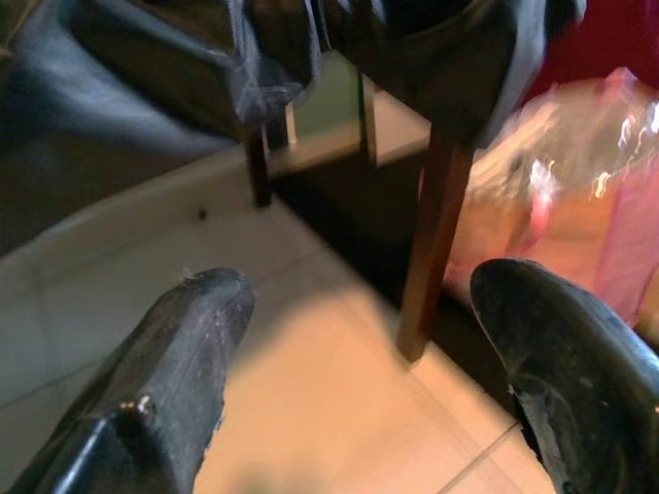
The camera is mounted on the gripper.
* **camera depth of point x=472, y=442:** 25 inches
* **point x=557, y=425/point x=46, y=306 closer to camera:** Point x=557, y=425
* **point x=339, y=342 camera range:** 30 inches
